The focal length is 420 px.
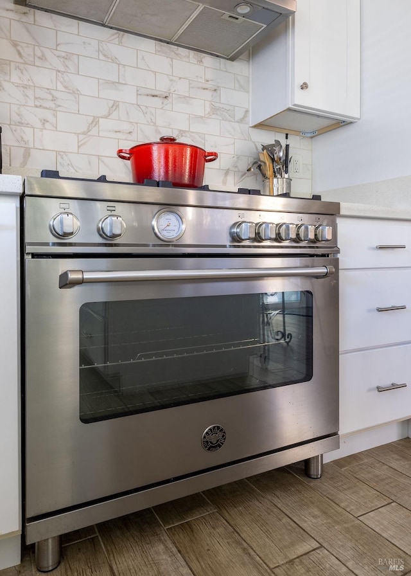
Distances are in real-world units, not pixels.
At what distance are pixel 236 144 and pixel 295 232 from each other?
0.93 metres

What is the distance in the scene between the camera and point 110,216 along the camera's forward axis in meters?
1.01

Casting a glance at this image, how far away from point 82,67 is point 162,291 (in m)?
1.15

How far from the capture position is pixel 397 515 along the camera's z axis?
125 cm

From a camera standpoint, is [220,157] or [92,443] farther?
[220,157]

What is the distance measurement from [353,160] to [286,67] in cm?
56

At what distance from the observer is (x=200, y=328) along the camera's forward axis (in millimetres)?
1167

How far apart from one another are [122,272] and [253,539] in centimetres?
80

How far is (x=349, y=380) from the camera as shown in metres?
1.49

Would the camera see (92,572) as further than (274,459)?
No

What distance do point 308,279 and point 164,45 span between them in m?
1.27

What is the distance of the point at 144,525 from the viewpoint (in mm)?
1192

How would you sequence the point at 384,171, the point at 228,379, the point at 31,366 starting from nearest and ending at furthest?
the point at 31,366 < the point at 228,379 < the point at 384,171

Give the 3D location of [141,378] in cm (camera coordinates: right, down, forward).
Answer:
(-17, 24, 109)

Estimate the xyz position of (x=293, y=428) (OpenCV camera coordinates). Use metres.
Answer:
(0.28, 0.44, 1.33)

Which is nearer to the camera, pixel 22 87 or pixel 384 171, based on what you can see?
pixel 22 87

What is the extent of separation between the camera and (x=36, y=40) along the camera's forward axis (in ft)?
5.28

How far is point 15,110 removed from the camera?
5.22 ft

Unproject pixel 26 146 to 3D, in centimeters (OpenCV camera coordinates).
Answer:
(-68, -54, 161)

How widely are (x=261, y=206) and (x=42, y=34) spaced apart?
1140 mm

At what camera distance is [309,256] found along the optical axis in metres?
1.38

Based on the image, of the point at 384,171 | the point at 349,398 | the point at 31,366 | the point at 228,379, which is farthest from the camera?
the point at 384,171

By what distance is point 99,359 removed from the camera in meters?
1.03
